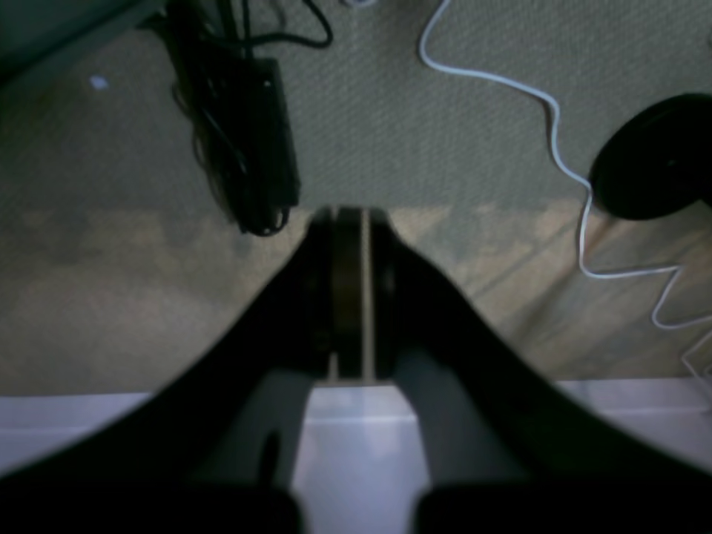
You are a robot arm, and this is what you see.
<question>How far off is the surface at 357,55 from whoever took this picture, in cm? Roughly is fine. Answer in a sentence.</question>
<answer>From the lens, the surface at 357,55 is about 48 cm away.</answer>
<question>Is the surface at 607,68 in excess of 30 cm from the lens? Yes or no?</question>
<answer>Yes.</answer>
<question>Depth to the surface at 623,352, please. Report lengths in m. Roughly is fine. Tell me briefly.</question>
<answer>The surface at 623,352 is at a depth of 0.92 m.</answer>
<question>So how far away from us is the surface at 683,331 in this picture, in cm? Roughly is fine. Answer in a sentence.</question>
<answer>From the viewpoint of this photo, the surface at 683,331 is 88 cm away.</answer>
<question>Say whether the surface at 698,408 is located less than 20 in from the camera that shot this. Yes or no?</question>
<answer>No.</answer>
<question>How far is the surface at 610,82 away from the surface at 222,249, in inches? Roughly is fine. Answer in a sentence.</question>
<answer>The vector from the surface at 610,82 to the surface at 222,249 has a length of 24 in.</answer>
